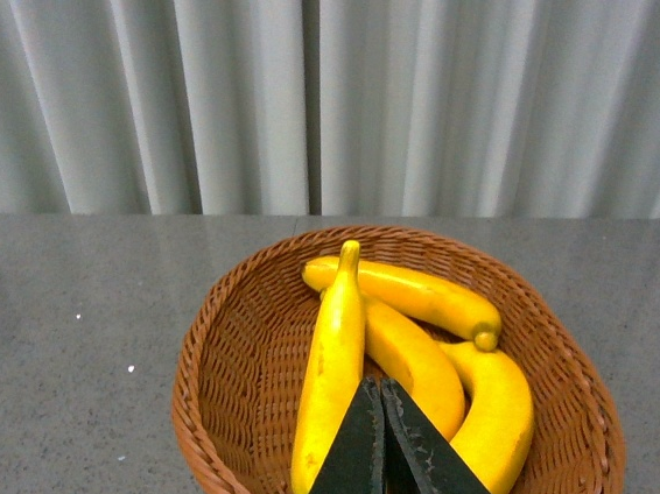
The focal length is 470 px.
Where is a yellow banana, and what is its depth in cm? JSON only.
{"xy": [491, 442], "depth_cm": 25.1}
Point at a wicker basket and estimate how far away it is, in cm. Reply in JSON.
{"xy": [245, 348], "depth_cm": 35.4}
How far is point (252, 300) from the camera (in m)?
0.386
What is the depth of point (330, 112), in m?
0.582
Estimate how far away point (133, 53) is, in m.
0.557
